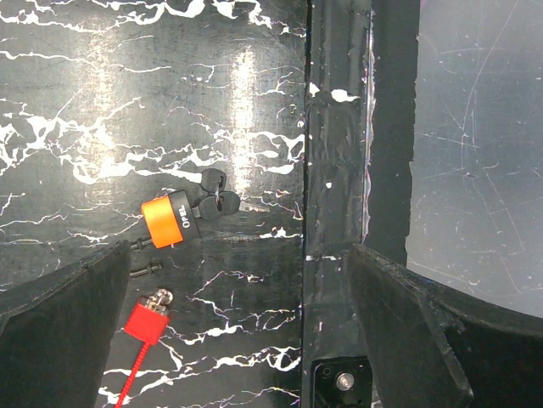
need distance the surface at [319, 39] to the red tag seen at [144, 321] around 31.6 centimeters
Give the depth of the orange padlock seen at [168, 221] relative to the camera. around 31.7 centimeters
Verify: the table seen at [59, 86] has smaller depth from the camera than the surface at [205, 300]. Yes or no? yes
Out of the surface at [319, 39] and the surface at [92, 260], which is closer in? the surface at [92, 260]
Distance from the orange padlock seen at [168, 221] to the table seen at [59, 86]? around 14.9 centimeters
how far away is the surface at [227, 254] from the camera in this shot around 35.7 centimeters
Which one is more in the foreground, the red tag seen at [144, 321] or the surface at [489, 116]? the red tag seen at [144, 321]
